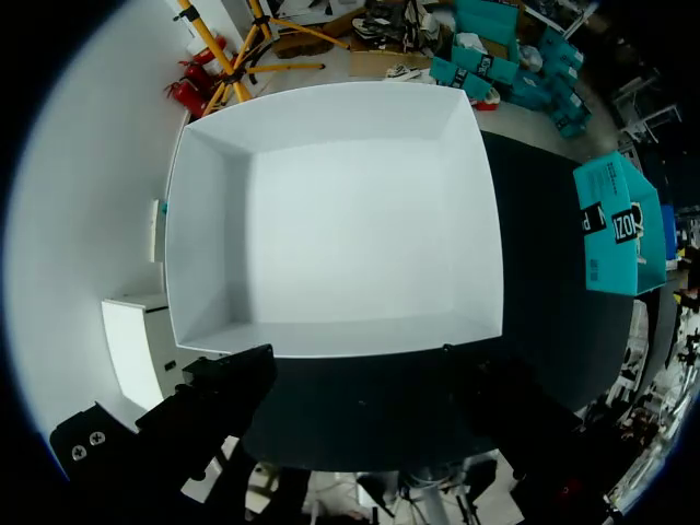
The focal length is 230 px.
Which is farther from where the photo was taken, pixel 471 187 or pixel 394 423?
pixel 394 423

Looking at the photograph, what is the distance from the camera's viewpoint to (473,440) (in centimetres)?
34.7

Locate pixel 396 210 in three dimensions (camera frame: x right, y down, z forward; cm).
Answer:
(6.0, -8.7, 33.4)

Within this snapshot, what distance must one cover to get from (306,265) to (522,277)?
37.7 cm

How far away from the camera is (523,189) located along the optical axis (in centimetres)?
34.2

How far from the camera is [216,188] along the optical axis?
1.005 ft

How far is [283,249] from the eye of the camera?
0.338 m

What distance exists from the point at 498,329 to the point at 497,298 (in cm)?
3.4

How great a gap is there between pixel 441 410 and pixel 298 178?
1.549 ft

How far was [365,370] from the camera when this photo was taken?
348 mm

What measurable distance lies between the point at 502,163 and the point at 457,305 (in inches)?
11.29

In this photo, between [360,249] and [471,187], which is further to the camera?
[360,249]

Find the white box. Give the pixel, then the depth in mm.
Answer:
(328, 219), 336 mm

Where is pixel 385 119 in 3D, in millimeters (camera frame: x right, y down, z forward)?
(42, -212, 278)

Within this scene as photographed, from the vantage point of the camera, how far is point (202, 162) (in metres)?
0.262

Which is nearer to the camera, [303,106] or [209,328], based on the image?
[303,106]

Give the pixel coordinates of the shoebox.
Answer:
(611, 223)

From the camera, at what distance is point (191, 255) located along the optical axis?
25.8 centimetres

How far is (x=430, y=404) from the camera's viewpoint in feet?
1.139
